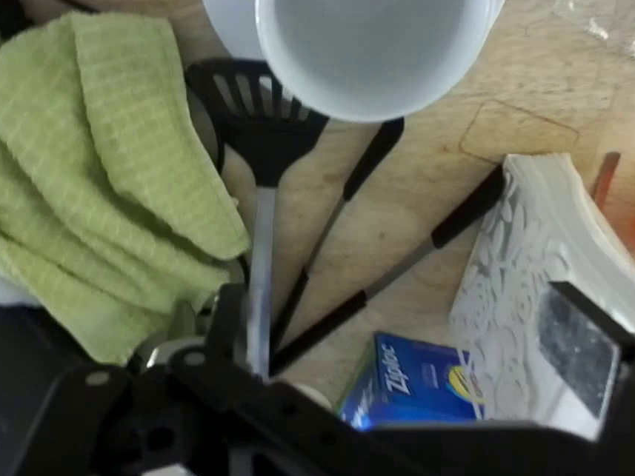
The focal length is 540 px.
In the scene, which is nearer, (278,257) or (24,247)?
(24,247)

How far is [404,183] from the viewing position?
0.390 metres

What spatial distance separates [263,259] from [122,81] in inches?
6.37

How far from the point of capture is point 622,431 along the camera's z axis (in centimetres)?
8.7

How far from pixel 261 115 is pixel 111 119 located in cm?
9.1

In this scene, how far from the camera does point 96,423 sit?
0.093m

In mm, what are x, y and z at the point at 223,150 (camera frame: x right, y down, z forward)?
(-65, -60, 371)

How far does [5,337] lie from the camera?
354 mm

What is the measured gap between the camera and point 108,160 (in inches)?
13.22

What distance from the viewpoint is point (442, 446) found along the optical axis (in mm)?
92

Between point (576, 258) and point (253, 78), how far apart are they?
196 millimetres

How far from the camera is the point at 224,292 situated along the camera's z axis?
0.149 metres

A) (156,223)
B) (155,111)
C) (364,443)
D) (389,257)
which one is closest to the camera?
(364,443)

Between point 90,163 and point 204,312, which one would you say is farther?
point 204,312

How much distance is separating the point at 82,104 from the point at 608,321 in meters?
0.306

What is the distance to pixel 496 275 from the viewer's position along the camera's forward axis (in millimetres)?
369

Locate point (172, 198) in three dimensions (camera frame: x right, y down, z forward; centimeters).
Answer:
(-9.7, -2.6, 35.7)

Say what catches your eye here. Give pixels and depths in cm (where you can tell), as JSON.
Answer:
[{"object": "green towel", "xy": [64, 147], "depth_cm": 32.9}, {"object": "slotted spatula", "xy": [268, 143], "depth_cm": 35.9}, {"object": "blue Ziploc box", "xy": [416, 377], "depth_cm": 44.7}, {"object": "white carved holder", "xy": [516, 266], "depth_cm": 34.0}, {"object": "plate", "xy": [225, 9], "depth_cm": 31.3}, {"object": "cup", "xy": [376, 40]}]
